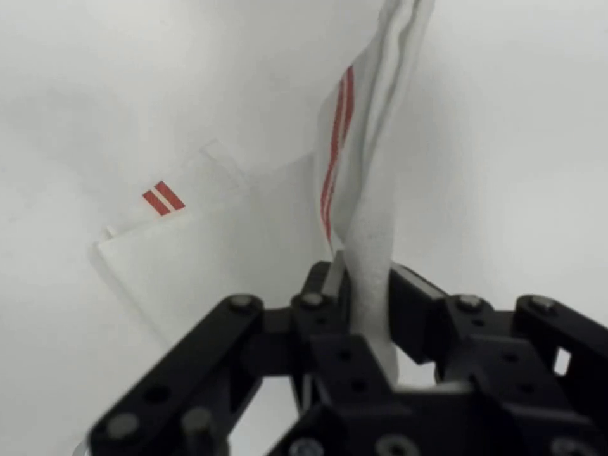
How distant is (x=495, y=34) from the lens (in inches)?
16.91

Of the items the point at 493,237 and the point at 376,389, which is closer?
the point at 376,389

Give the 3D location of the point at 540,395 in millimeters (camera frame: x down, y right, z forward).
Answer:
(30, 42, 87)

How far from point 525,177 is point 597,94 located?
96 millimetres

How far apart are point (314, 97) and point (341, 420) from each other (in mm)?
378

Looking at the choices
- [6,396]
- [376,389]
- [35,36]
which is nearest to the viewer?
[376,389]

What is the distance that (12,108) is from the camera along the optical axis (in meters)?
0.393

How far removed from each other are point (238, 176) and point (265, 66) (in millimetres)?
101

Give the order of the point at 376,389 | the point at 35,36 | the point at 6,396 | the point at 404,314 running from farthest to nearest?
the point at 6,396
the point at 35,36
the point at 404,314
the point at 376,389

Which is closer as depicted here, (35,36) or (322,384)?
(322,384)

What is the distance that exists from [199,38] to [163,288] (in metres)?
0.237

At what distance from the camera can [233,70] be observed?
1.343 feet

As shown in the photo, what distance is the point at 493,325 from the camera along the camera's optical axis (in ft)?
0.384

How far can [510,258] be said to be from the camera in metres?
0.496

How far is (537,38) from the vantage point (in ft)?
1.427

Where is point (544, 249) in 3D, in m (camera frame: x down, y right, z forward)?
(0.022, 0.247, 0.497)

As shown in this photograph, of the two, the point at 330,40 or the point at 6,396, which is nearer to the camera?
the point at 330,40

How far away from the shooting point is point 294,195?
0.447 meters

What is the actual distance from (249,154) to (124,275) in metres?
0.170

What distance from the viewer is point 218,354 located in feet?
0.341

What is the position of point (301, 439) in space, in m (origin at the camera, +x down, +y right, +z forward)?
(0.036, -0.001, 0.080)

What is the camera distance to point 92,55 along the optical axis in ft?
1.282

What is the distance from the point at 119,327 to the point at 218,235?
0.143m
